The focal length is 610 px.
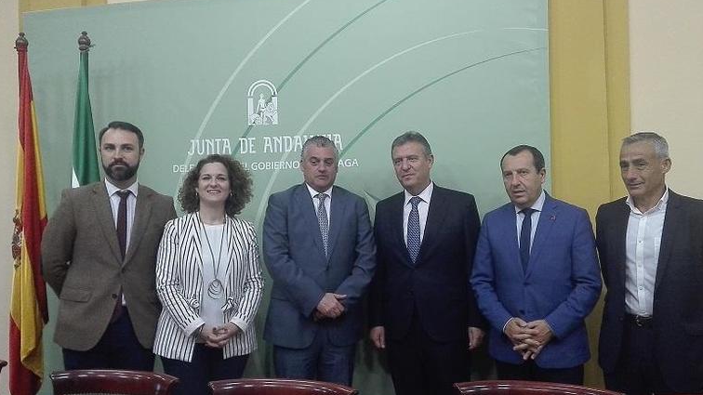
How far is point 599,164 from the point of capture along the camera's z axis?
3.17 m

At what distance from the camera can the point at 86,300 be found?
9.13 feet

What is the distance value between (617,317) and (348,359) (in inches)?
48.5

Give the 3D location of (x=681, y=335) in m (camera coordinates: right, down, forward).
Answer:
(1.30, 0.54, 2.36)

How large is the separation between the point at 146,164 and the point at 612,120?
8.88 ft

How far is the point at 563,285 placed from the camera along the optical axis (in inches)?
100

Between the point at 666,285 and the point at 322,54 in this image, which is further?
the point at 322,54

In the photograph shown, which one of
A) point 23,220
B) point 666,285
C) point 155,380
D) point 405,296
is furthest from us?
point 23,220

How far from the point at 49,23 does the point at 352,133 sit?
2.09 meters

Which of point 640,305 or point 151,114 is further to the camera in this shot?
point 151,114

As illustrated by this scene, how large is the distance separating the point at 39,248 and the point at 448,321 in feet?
7.23

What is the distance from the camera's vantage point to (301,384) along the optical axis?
73.4 inches

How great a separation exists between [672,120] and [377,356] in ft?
6.64

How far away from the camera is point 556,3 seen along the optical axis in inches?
128

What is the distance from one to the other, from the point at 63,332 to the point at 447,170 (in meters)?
2.06

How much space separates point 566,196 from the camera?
10.5 ft

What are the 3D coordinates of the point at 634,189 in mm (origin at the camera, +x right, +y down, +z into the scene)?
(1163, -34, 2466)

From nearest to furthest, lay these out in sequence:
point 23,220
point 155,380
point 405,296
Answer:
1. point 155,380
2. point 405,296
3. point 23,220

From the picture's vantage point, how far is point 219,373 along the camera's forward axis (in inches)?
107

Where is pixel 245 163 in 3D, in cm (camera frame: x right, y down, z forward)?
(-63, -20, 365)

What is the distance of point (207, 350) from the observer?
2694 mm

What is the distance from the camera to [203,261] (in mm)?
2653
